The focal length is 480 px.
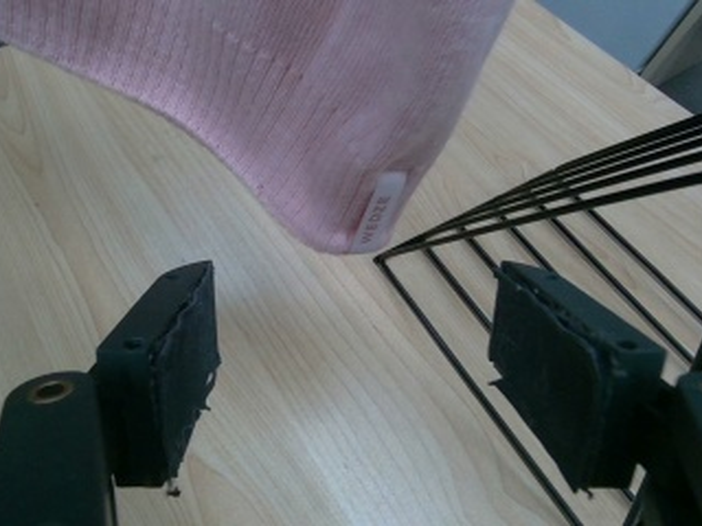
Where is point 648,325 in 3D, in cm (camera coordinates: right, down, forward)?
(18.2, 3.8, 30.5)

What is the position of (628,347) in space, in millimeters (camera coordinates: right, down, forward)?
(38, 12, 69)

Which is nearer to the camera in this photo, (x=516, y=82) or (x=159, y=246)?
(x=159, y=246)

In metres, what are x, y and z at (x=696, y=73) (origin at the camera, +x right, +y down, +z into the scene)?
(1.015, -0.560, 1.479)

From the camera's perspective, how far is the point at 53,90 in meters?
0.338

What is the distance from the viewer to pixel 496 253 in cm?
31.8

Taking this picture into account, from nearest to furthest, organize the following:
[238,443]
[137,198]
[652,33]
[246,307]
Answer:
[238,443], [246,307], [137,198], [652,33]

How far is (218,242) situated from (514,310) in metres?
0.234

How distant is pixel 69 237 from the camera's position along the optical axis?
279 millimetres

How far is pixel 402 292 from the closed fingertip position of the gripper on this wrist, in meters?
0.181

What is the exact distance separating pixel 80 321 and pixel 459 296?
22.1cm

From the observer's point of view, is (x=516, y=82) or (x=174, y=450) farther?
(x=516, y=82)

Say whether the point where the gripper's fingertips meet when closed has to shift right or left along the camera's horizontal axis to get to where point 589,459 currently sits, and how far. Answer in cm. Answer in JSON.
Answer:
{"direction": "right", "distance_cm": 3.4}

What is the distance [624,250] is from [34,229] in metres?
0.385

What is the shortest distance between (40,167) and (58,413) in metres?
0.309

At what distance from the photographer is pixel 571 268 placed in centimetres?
32.2

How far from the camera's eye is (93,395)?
0.202 feet

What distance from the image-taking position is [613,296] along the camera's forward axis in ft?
1.028

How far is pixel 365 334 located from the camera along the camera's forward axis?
27.6 cm

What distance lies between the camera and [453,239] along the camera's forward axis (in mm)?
291

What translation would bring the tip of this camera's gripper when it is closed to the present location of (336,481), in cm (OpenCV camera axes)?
(-0.7, 10.1, 12.1)

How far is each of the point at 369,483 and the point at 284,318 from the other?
0.321ft

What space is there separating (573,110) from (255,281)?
300 millimetres

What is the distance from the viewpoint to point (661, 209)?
14.22 inches

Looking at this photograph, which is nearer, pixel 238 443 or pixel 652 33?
pixel 238 443

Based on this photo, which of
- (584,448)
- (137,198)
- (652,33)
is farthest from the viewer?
(652,33)

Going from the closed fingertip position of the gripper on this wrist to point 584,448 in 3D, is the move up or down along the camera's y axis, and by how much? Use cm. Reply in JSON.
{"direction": "down", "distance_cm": 2.1}
